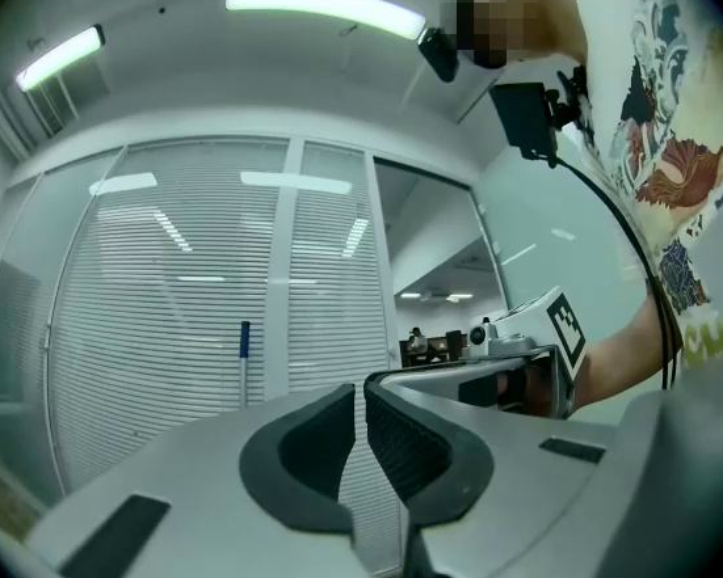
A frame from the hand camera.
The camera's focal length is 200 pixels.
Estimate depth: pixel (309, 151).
1.103m.
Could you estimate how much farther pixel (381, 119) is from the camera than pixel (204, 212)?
0.699m.
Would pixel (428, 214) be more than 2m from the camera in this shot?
Yes.
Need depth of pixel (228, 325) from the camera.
0.682m.
